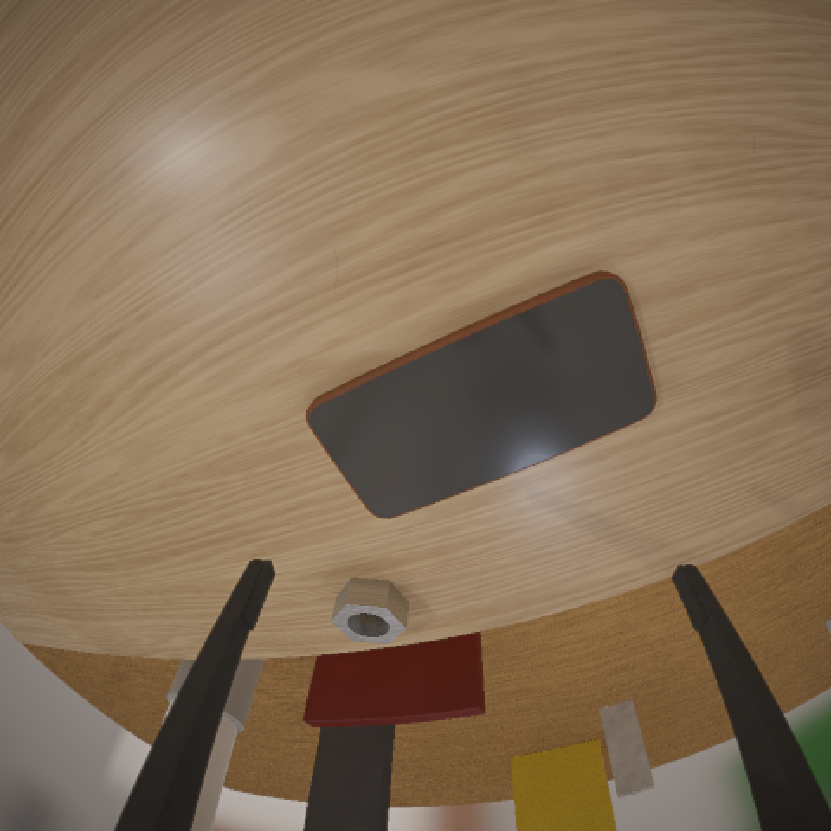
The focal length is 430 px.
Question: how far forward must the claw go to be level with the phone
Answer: 0.087 meters

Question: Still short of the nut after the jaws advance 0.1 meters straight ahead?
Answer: no

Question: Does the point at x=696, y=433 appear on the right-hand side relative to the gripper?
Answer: yes

